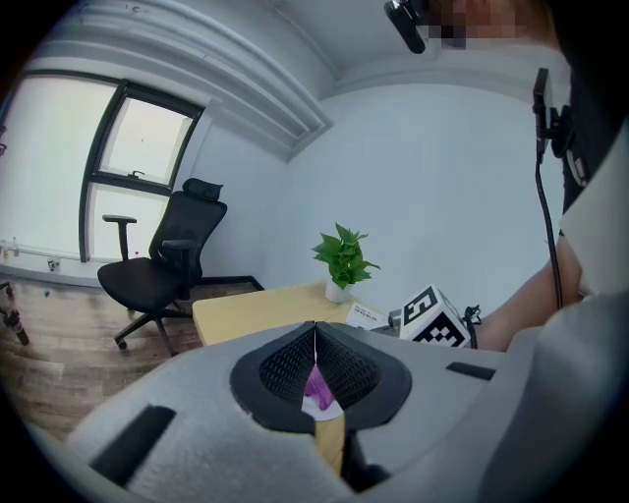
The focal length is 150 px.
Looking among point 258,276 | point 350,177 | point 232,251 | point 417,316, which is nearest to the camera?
point 417,316

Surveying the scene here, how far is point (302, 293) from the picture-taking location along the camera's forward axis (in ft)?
1.802

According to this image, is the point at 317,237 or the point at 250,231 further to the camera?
the point at 250,231

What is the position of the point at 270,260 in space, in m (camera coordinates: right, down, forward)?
(-0.507, 0.128, 1.668)

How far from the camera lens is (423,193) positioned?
2.577 feet

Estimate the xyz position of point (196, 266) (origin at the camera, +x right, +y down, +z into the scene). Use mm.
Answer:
(-819, 118, 863)

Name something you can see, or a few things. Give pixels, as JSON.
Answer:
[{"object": "cloth", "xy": [317, 389]}]

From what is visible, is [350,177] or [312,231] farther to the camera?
[312,231]

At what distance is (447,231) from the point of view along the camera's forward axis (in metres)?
0.696

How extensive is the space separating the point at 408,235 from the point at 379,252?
0.711 feet

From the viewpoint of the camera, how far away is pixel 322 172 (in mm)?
1292

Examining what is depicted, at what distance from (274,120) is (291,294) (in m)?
1.800

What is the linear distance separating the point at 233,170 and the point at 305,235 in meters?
0.960

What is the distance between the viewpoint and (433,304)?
0.435 feet

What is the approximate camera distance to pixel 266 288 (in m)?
1.687

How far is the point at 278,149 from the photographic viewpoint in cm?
149.2

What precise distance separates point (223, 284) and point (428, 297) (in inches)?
74.54

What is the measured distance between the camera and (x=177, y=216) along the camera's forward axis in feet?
2.868
